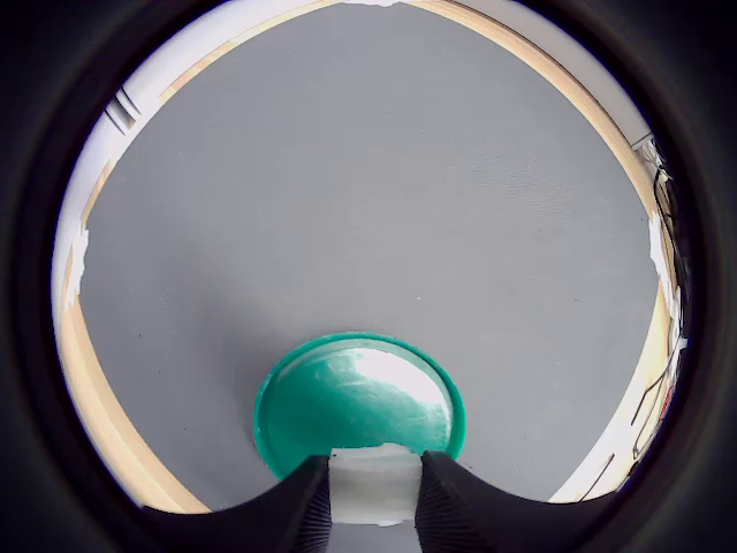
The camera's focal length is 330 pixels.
In this image, the depth of the point at x=229, y=325 is roughly 5 inches.
From where the picture was taken, the point at x=295, y=195 is about 5 inches away.
The Euclidean distance from the point at x=275, y=393 to the point at x=494, y=317 measures 4 inches.
The vector from the point at x=232, y=91 to the point at x=295, y=195 has a length of 4 inches.
